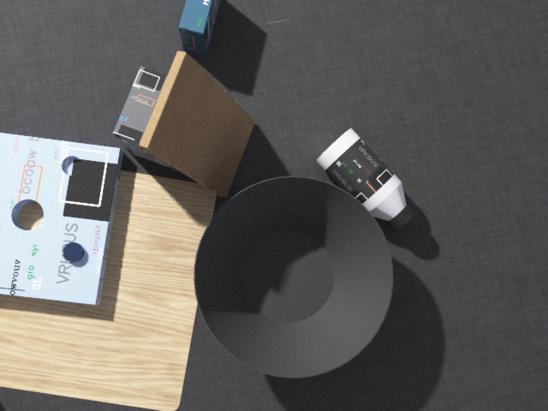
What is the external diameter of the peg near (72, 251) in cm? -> 2.1 cm
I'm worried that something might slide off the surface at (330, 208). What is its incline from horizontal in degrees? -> 56 degrees
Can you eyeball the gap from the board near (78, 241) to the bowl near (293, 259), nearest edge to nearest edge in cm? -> 11.5 cm
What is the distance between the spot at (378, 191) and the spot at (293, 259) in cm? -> 12.1 cm
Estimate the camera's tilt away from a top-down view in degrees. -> 8 degrees
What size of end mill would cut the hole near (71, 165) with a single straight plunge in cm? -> 2.2 cm
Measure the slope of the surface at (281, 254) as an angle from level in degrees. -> 0 degrees
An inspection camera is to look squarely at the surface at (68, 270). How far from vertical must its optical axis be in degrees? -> 0 degrees
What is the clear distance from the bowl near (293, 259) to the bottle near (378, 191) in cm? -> 2.7 cm
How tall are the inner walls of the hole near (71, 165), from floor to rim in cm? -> 0.6 cm
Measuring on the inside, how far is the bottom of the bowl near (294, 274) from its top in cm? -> 6.9 cm
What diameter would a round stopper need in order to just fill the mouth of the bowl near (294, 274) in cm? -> 19.7 cm
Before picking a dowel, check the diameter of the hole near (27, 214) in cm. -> 3.4 cm
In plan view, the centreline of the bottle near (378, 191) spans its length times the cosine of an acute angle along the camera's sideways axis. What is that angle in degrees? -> 47 degrees
